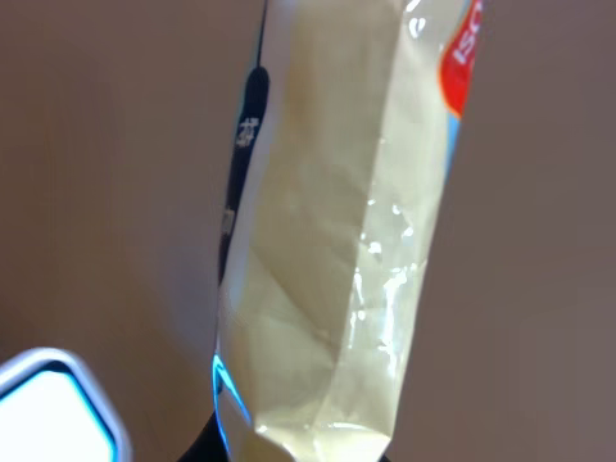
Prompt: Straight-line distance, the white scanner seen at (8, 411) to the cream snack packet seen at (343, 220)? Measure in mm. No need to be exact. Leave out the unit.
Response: 202

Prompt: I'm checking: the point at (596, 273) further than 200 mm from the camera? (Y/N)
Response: Y

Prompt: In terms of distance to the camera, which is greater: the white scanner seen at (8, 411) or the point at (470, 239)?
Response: point at (470, 239)

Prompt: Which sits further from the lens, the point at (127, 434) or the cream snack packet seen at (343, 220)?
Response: point at (127, 434)

